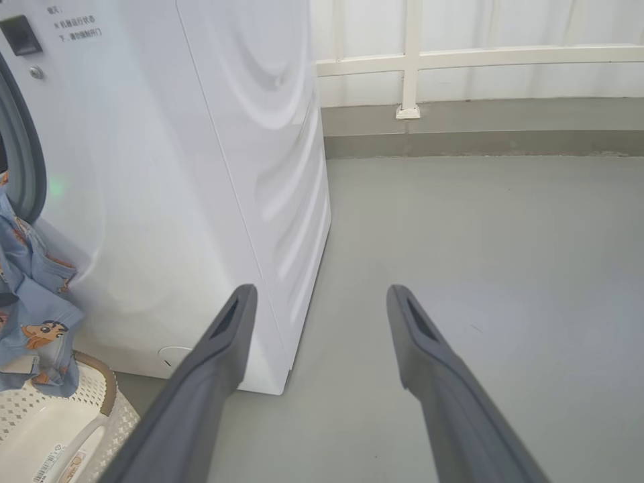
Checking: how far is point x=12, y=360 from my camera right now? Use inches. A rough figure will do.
Approximately 13 in.

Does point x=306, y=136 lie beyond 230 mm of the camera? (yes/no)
Yes.

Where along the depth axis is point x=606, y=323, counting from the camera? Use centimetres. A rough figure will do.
Approximately 49 cm.

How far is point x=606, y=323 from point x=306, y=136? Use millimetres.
Approximately 538 mm.

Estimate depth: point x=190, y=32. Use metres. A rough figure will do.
Approximately 0.21 m.

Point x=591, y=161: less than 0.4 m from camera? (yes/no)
No.

